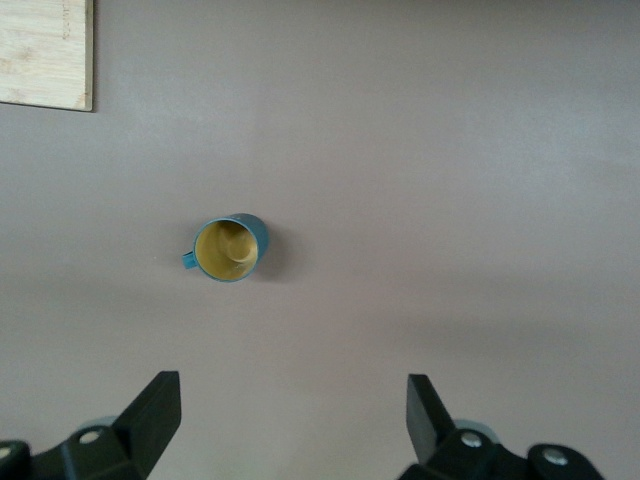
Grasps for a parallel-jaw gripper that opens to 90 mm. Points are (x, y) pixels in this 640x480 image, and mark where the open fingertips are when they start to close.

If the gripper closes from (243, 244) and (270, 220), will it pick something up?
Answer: Yes

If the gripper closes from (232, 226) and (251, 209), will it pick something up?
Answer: Yes

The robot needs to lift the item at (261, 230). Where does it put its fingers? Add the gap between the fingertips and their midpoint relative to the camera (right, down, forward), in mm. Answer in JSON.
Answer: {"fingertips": [[241, 238], [268, 217]], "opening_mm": 49, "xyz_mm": [-92, -18, 526]}

